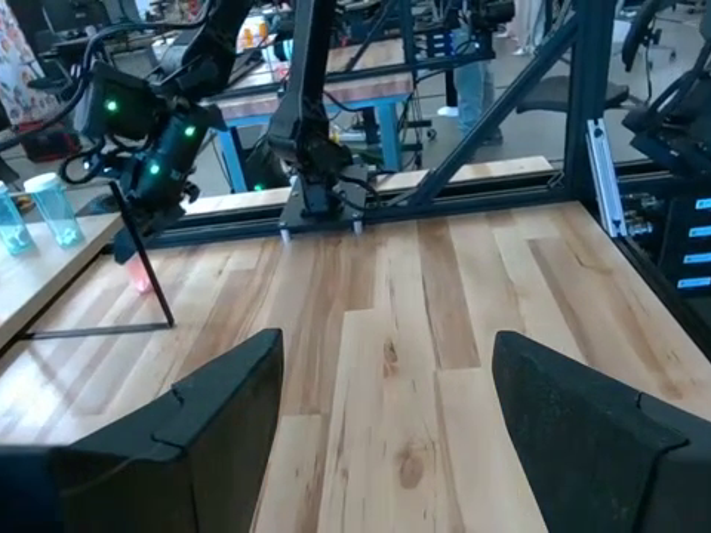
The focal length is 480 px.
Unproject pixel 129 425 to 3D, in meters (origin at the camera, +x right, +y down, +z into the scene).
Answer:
(-0.030, 0.021, 0.063)

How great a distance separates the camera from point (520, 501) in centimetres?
32.0

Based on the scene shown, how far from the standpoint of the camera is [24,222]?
459mm

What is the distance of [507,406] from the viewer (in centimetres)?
9.8

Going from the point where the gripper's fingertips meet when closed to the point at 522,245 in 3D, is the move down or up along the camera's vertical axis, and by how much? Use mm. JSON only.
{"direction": "up", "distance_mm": 46}

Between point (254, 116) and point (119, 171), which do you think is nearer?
point (119, 171)

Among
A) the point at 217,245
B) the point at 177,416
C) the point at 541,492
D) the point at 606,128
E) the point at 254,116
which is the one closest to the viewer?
the point at 177,416

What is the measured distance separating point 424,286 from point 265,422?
467 millimetres

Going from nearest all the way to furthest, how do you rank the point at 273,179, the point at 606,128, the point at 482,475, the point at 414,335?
the point at 482,475
the point at 414,335
the point at 606,128
the point at 273,179

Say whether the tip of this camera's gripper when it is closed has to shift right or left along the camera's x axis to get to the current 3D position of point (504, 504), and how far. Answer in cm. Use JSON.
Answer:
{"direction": "right", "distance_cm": 9.0}

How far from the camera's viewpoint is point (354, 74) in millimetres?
1637

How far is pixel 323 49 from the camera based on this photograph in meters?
0.570

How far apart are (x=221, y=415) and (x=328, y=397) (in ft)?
1.224

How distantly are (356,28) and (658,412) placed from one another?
6.793 ft

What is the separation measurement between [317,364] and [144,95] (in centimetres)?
34.3

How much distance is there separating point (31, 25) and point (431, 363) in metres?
5.808

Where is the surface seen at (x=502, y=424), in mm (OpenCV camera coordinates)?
(115, 124, 374)

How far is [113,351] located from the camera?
53.3cm

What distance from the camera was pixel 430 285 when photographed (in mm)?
547

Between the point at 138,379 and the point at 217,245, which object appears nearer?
the point at 138,379

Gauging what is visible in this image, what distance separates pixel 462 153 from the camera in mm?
636

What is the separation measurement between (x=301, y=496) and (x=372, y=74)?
1.506 m

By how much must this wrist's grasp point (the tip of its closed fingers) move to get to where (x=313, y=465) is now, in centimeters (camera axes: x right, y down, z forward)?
(-4.3, 13.4, 25.9)

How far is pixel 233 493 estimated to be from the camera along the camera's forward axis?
7.2 centimetres

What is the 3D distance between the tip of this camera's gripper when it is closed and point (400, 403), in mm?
314

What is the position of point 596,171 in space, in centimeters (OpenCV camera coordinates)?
(30.1, -11.9, 59.9)
